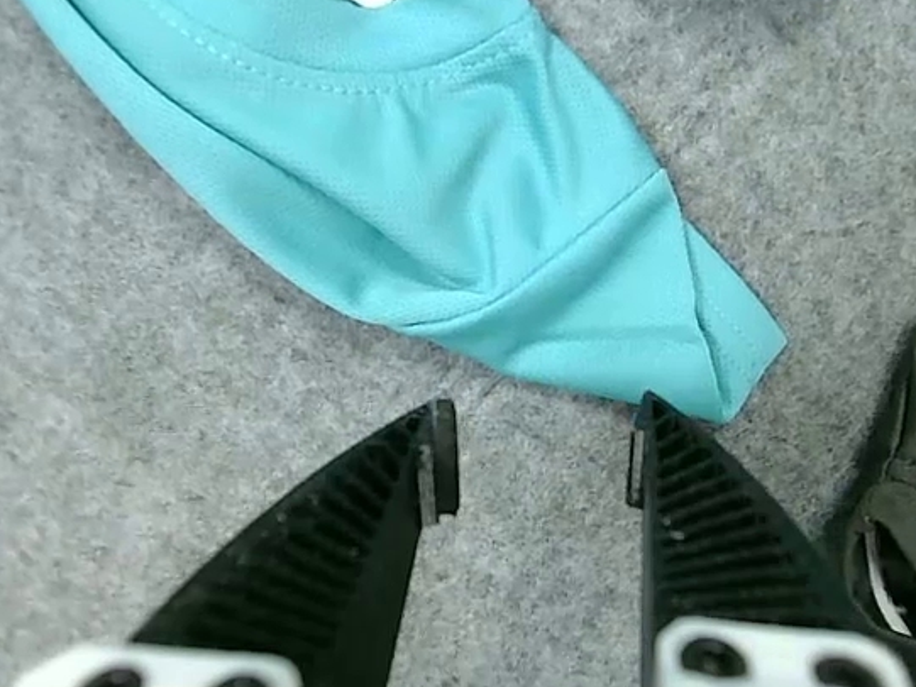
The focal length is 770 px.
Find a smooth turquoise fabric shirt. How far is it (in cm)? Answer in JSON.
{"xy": [415, 154], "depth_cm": 17.9}
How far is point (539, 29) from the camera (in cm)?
17.9
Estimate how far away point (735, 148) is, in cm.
20.0
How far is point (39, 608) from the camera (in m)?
0.208
